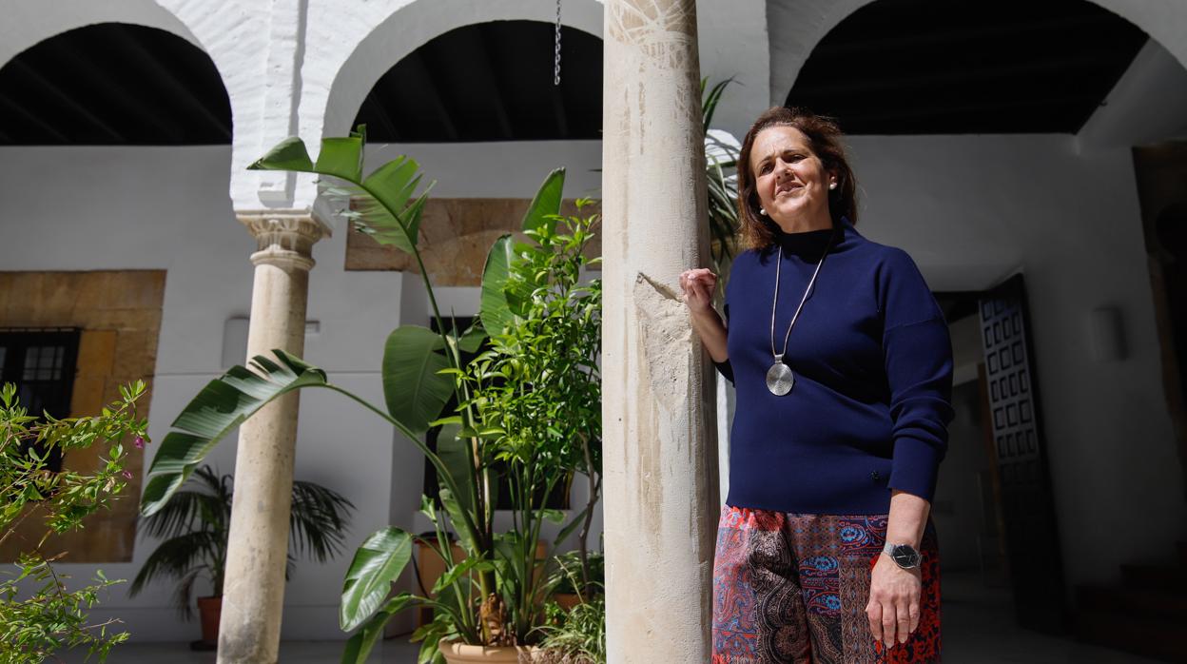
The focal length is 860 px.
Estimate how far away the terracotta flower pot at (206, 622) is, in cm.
627.0
